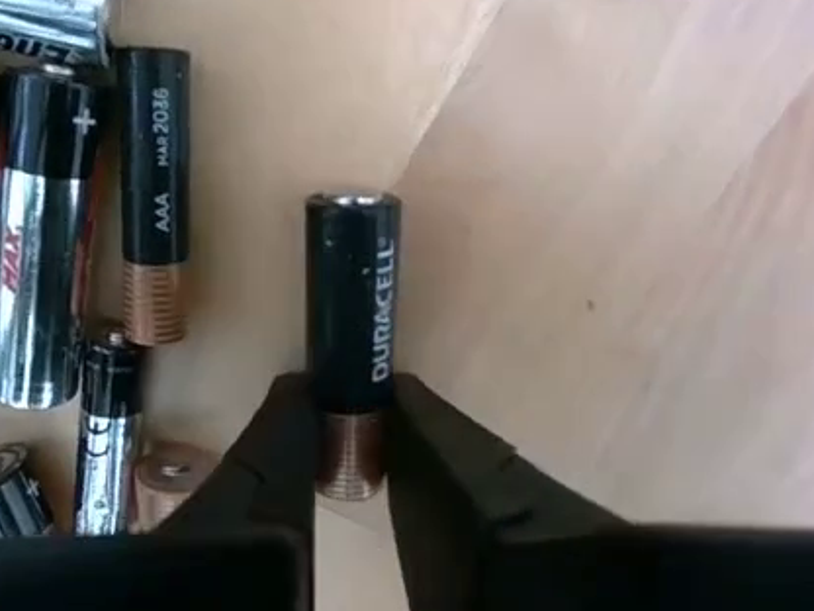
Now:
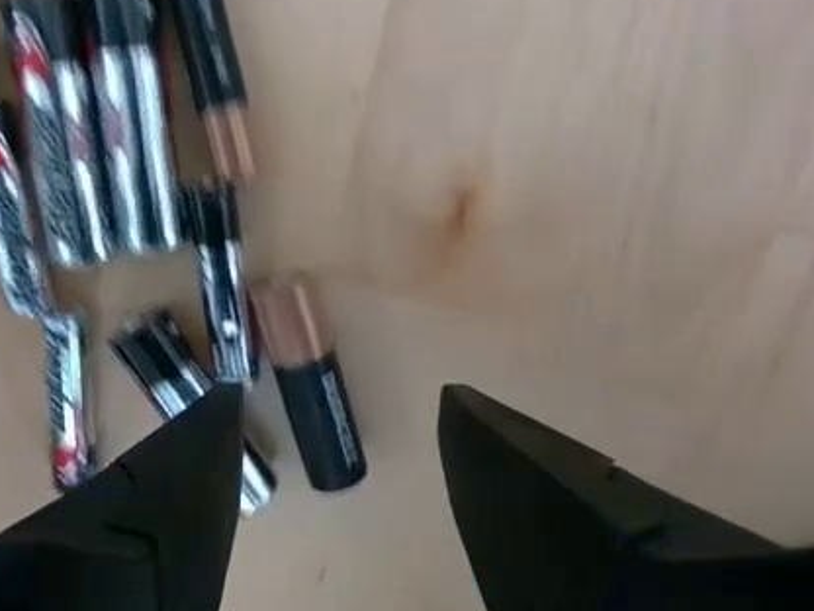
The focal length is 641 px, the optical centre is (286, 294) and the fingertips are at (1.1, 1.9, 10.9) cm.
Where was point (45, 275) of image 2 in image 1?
out of view
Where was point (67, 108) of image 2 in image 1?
out of view
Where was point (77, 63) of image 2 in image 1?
out of view
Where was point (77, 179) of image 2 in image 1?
out of view
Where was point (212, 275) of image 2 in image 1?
[93, 443]
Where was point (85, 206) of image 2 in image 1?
out of view
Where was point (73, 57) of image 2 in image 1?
out of view
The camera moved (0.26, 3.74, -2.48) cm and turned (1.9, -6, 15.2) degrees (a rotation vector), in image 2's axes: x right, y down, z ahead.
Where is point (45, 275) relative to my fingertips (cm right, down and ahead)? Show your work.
In image 1: out of view, so can't triangulate
Estimated depth ≈ 13.1 cm
Right of the camera = (x − centre x) × depth / focal length = (45 − 286) × 13.1 / 641 = -4.9 cm
Down from the camera = (y − centre y) × depth / focal length = (275 − 294) × 13.1 / 641 = -0.4 cm
Offset = (right, down, depth) − fingertips = (-4.9, -0.4, 13.1) − (1.1, 1.9, 10.9) = (-6.0, -2.3, 2.2) cm
Between the fingers? no
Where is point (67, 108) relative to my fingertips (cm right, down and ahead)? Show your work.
In image 1: out of view, so can't triangulate
Estimated depth ≈ 11.5 cm
Right of the camera = (x − centre x) × depth / focal length = (67 − 286) × 11.5 / 641 = -3.9 cm
Down from the camera = (y − centre y) × depth / focal length = (108 − 294) × 11.5 / 641 = -3.3 cm
Offset = (right, down, depth) − fingertips = (-3.9, -3.3, 11.5) − (1.1, 1.9, 10.9) = (-5.0, -5.2, 0.6) cm
Between the fingers? no
